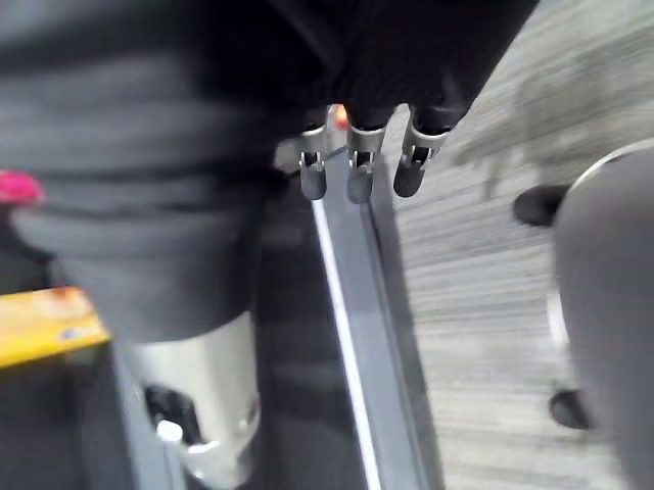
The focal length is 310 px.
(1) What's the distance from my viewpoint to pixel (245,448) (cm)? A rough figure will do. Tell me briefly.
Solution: Roughly 13 cm.
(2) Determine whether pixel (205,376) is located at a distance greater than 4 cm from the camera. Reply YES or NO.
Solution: YES
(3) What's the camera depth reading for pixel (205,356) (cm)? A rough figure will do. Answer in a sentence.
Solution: It's about 9 cm away.
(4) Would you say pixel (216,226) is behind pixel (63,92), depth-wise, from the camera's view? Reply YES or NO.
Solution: YES
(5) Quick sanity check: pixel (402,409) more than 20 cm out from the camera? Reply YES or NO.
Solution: YES
